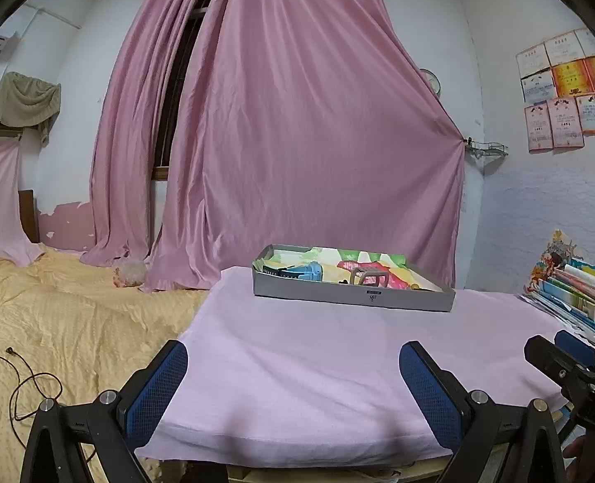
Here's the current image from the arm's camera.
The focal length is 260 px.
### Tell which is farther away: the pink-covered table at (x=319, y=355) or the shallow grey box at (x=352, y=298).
shallow grey box

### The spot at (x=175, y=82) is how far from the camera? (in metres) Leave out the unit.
1.173

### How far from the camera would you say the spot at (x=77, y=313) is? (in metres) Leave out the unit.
0.592

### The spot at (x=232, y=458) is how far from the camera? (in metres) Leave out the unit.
0.124

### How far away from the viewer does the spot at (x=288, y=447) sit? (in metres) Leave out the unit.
0.126

